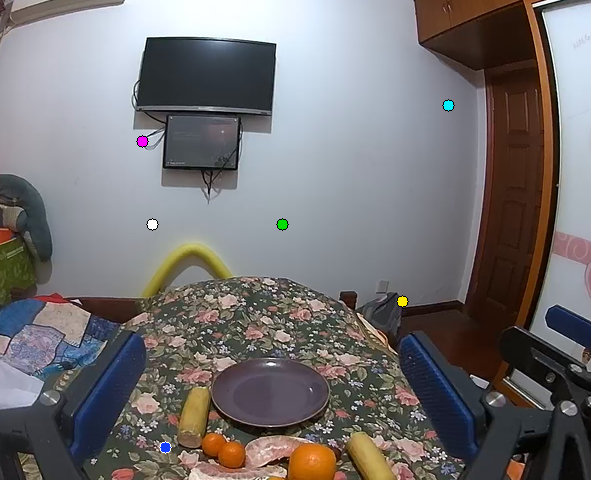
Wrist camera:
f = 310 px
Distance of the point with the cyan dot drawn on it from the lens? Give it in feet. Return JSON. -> {"answer_ft": 6.4}
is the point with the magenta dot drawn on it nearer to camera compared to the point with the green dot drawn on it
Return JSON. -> {"answer": true}
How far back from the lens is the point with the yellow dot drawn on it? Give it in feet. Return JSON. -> {"answer_ft": 7.1}
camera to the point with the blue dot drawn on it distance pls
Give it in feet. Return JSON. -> {"answer_ft": 1.0}
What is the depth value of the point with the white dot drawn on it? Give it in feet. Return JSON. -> {"answer_ft": 5.0}
